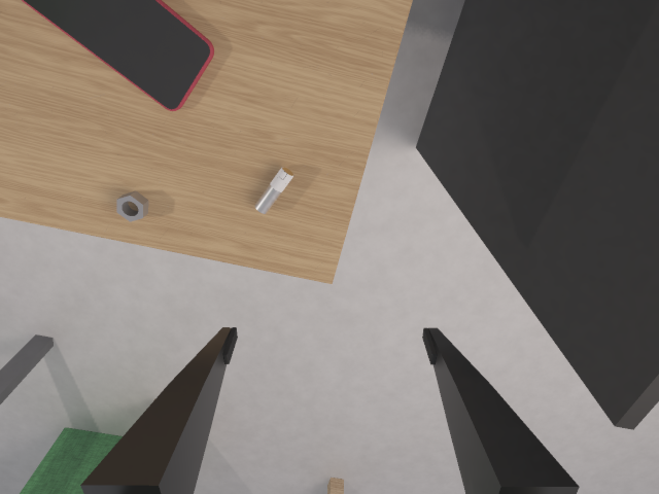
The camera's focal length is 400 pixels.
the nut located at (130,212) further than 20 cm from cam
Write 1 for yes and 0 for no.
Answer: 1
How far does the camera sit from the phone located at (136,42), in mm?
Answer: 338 mm
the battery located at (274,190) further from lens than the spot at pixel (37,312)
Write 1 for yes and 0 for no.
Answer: 0
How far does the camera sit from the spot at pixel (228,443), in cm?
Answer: 200.8 cm
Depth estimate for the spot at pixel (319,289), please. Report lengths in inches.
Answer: 61.8 in
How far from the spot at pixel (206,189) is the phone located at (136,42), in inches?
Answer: 5.5 in
